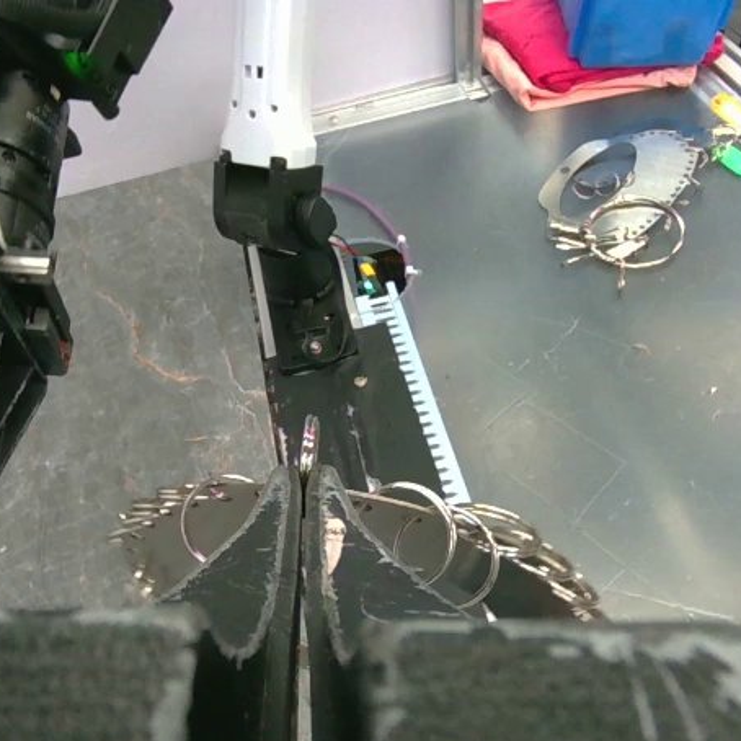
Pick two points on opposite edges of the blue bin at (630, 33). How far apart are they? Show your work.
Real span ~ 14.7 cm
Edges: (570, 33), (715, 33)
Apparent span = 715 - 570 = 145 px
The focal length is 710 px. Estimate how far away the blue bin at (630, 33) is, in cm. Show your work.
Depth = focal length * real span / apparent span = 710 * 14.7 / 145 = 72.0 cm
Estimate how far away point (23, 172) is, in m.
0.302
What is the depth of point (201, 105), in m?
0.823
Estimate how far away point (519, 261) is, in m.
0.644
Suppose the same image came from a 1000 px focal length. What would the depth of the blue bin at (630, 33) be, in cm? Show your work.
Depth = focal length * real span / apparent span = 1000 * 14.7 / 145 = 101.4 cm
